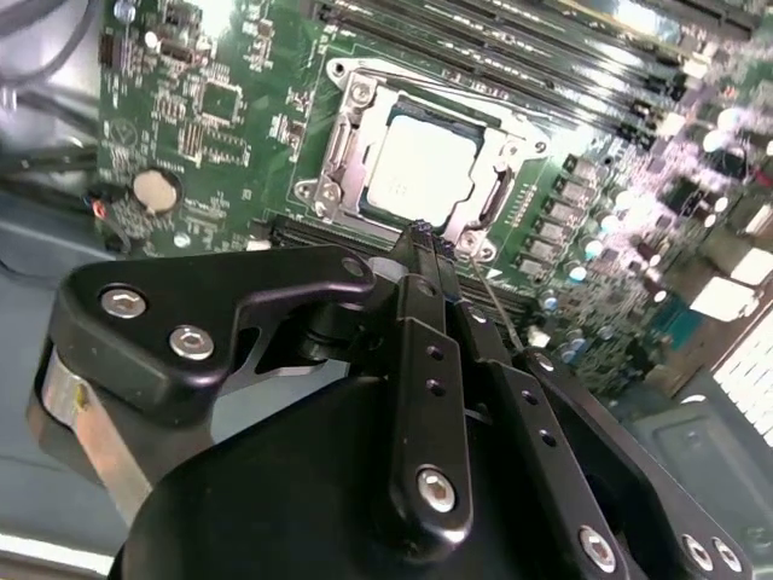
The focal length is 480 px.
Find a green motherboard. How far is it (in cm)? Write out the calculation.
Position in the image: (234, 99)
Endpoints: (127, 195), (765, 195)
Apparent size = 765 − 127 = 638 px
True size ≈ 29.6 cm
Depth = focal length × true size / apparent size = 480 × 29.6 / 638 = 22.3 cm
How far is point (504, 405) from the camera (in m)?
0.09
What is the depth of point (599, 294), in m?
0.25
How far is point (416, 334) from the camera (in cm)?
9.4
